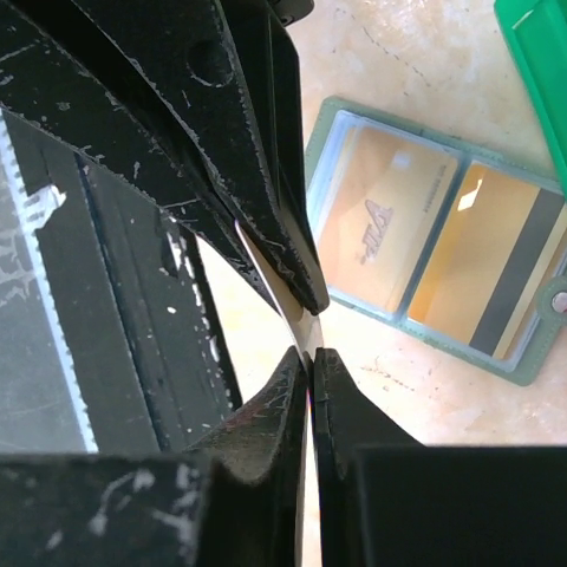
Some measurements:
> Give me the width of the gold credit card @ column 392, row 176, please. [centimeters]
Just about 6 centimeters.
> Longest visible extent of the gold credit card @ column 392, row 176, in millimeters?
Maybe 89 millimeters.
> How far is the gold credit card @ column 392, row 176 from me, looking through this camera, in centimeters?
27 centimeters, roughly.
